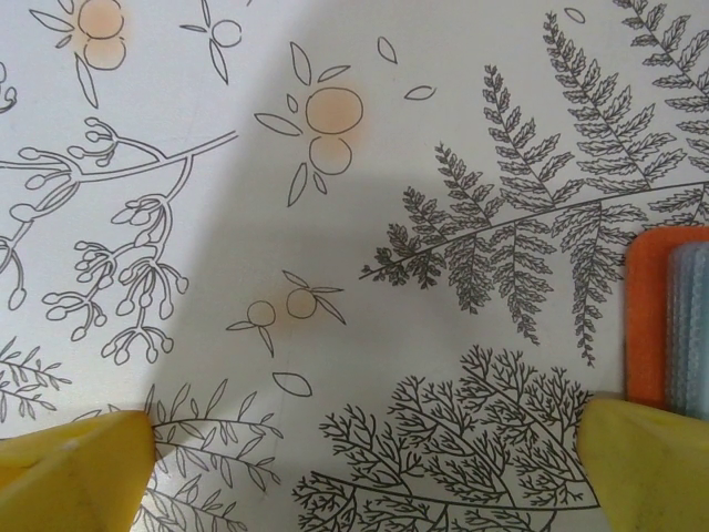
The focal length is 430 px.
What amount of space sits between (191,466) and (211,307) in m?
0.035

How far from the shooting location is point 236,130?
0.097m

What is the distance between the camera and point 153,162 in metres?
0.097

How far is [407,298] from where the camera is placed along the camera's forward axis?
0.311ft

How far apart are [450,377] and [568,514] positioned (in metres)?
0.039

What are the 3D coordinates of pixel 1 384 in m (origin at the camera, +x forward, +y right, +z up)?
(0.096, -0.080, -0.026)

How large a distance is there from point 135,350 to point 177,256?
0.075 ft

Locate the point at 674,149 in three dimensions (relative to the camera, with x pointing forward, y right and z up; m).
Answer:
(0.095, 0.070, 0.026)

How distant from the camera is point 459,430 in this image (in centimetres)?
9.4

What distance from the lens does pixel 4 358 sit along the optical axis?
0.096m

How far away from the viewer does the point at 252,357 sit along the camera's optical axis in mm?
95

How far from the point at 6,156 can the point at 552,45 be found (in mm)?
126

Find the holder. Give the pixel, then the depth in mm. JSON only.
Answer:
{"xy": [646, 321], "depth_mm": 92}

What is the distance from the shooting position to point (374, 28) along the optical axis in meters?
0.097

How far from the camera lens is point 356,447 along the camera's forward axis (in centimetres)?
9.4
